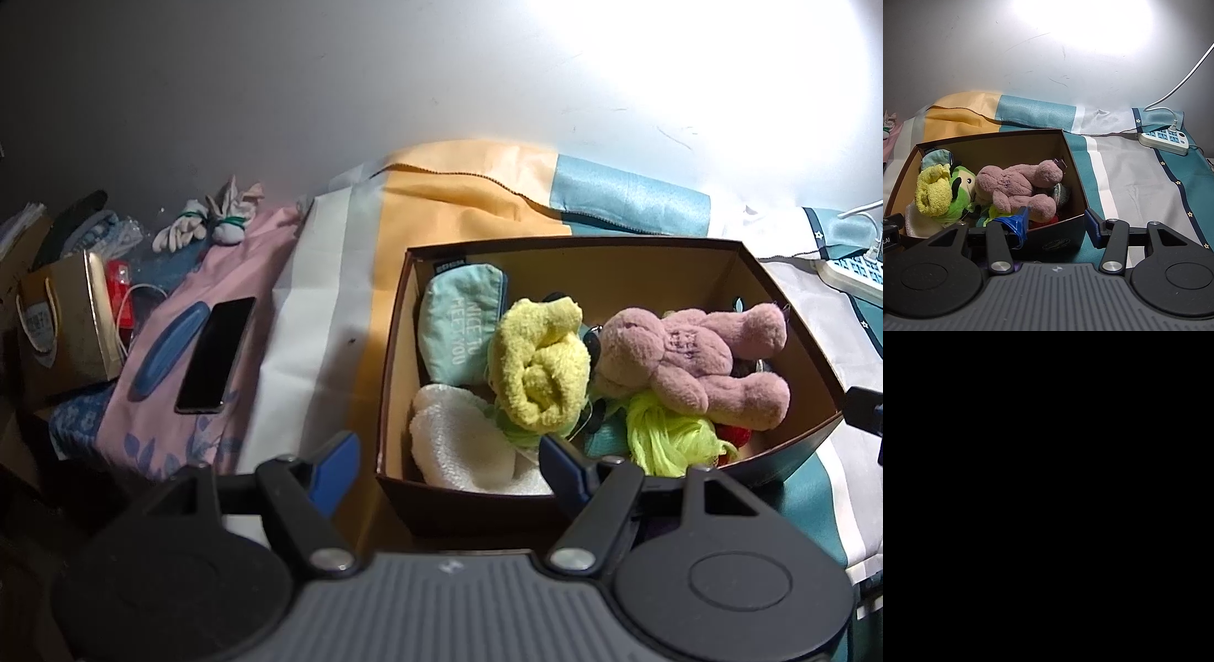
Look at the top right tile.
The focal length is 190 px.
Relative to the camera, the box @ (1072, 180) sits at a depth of 32.0 centimeters.
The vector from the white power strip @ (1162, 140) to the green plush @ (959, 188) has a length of 54.0 centimeters.
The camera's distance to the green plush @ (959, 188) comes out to 29.6 centimeters.
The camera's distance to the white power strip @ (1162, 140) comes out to 48.8 centimeters.
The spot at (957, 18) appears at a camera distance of 38.2 centimeters.
